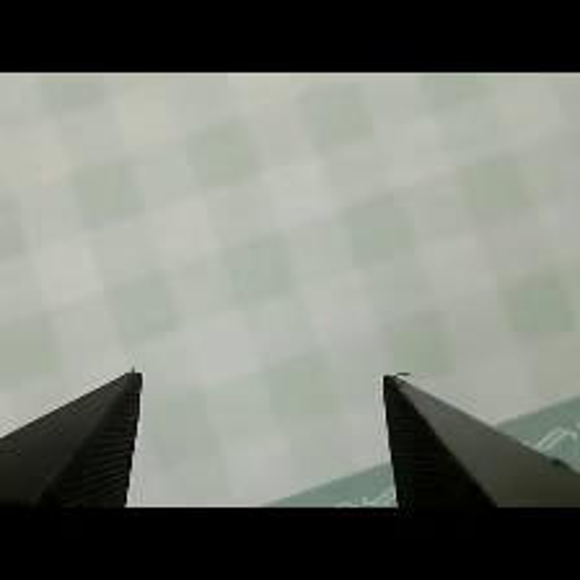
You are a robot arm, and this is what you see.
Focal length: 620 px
1. Quick one: depth of point <177, 94> (mm)? Leave out the unit.
400
2. Quick one: depth of point <301, 280> (mm)? Leave out the unit.
387
3. Quick one: depth of point <312, 469> (mm)? Leave out the unit.
377
4. Quick one: depth of point <19, 141> (mm)? Leave out the unit.
399
